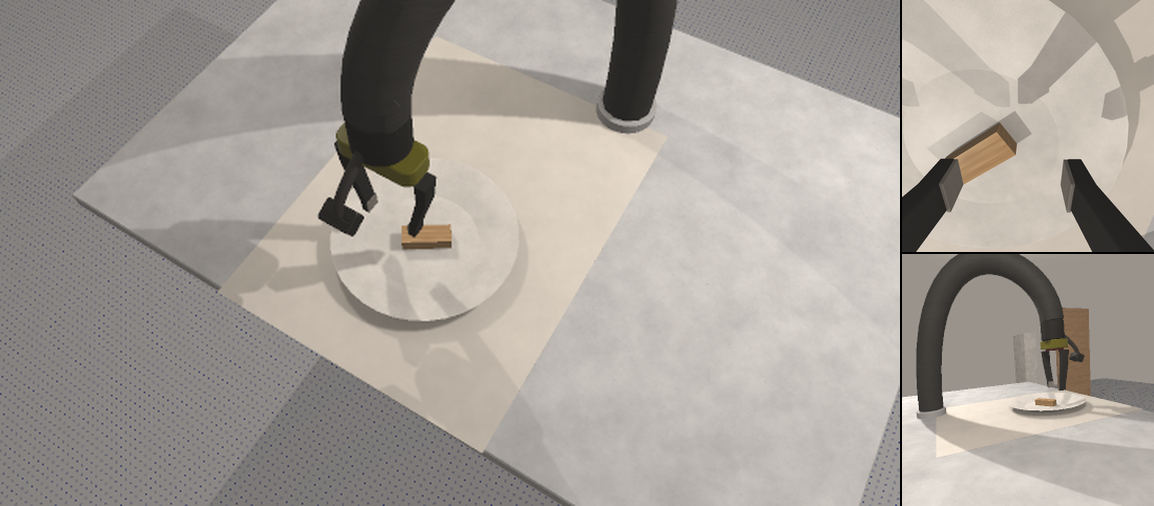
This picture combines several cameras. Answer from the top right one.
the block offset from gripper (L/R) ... left 2.7 centimeters
